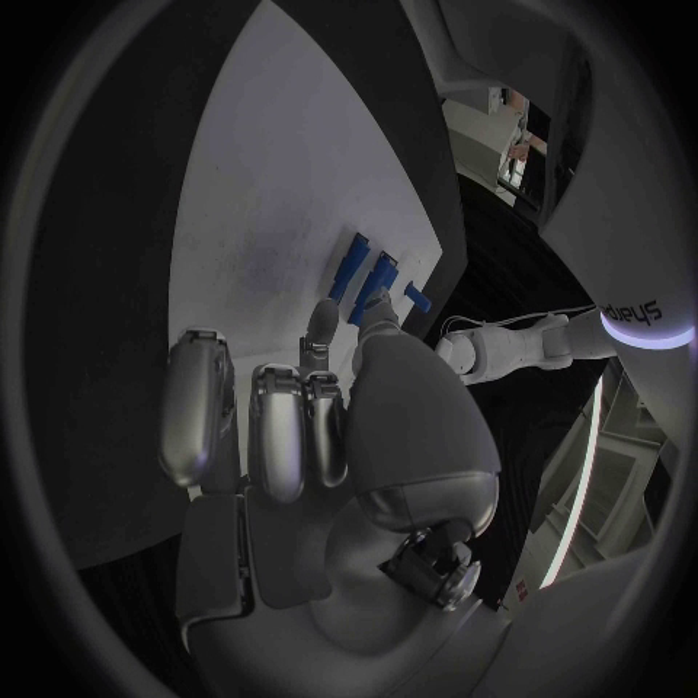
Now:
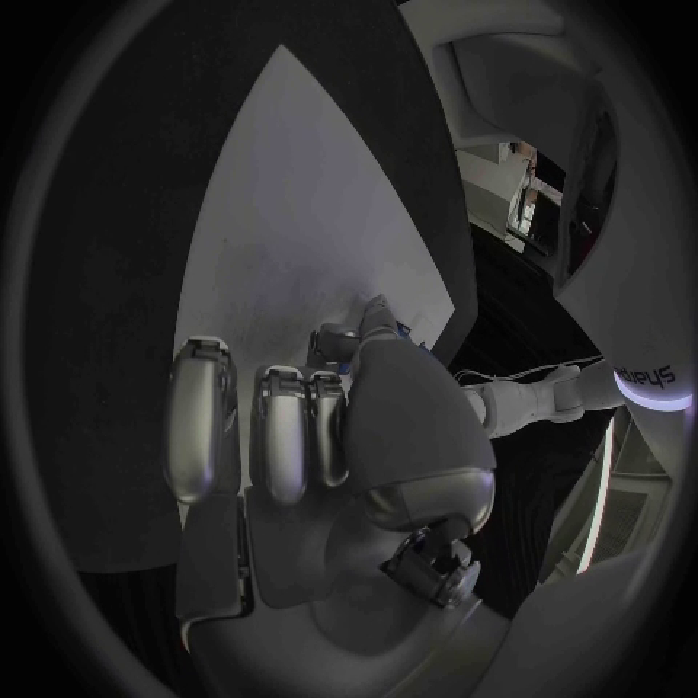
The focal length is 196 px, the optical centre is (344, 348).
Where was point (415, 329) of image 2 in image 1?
[402, 264]
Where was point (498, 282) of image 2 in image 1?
[488, 234]
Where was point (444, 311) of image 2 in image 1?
[432, 253]
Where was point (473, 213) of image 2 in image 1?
[463, 163]
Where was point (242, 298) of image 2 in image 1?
[235, 228]
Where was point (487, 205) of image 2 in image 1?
[478, 157]
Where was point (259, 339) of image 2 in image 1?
[253, 269]
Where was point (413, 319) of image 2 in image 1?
[401, 255]
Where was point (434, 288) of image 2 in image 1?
[420, 227]
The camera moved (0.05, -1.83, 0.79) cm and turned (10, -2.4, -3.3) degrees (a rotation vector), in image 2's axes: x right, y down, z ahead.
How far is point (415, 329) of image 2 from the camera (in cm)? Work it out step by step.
Match in image 1: (402, 264)
Lens distortion: too large to triangulate
Depth ~ 23.8 cm
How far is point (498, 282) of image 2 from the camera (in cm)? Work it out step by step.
Match in image 1: (488, 234)
Lens distortion: too large to triangulate
Depth ~ 108.5 cm
